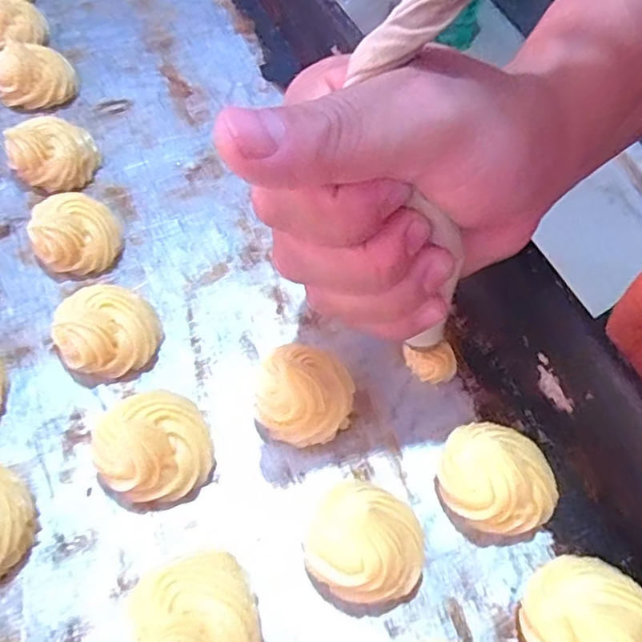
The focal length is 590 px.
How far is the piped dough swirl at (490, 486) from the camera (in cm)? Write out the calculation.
Edges: (436, 479), (555, 479)
Actual size ≈ 4.2 cm
Size in the image = 555 - 436 = 119 px
Depth = focal length * actual size / size in the image = 590 * 4.2 / 119 = 20.8 cm
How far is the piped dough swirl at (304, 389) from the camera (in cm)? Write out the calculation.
Edges: (301, 343), (301, 448)
Actual size ≈ 3.9 cm
Size in the image = 448 - 343 = 105 px
Depth = focal length * actual size / size in the image = 590 * 3.9 / 105 = 21.9 cm
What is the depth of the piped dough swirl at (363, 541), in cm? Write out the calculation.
Edges: (361, 480), (361, 605)
Actual size ≈ 4.1 cm
Size in the image = 605 - 480 = 125 px
Depth = focal length * actual size / size in the image = 590 * 4.1 / 125 = 19.4 cm
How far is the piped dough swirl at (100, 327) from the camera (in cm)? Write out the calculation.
Edges: (50, 332), (162, 332)
Actual size ≈ 4.5 cm
Size in the image = 162 - 50 = 112 px
Depth = focal length * actual size / size in the image = 590 * 4.5 / 112 = 23.7 cm
